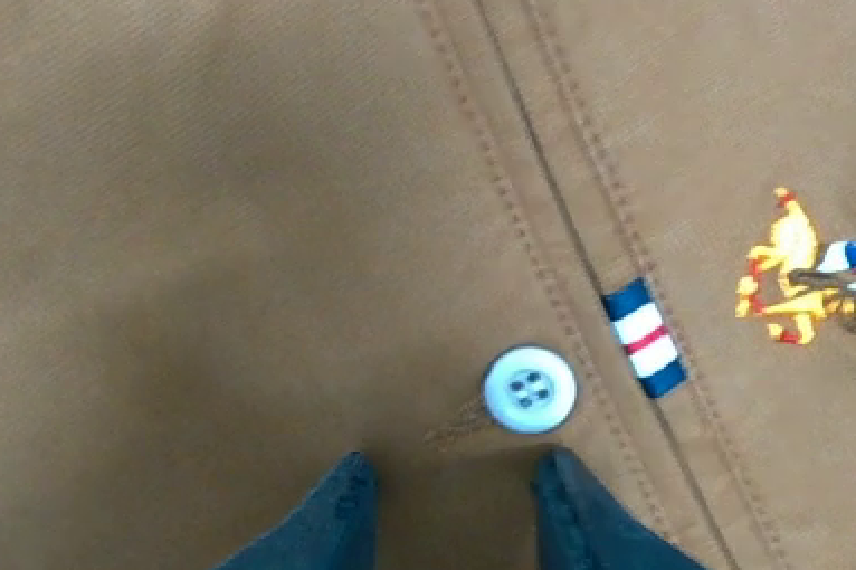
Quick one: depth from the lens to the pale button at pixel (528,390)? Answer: 13.5 centimetres
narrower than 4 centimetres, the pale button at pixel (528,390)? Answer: yes
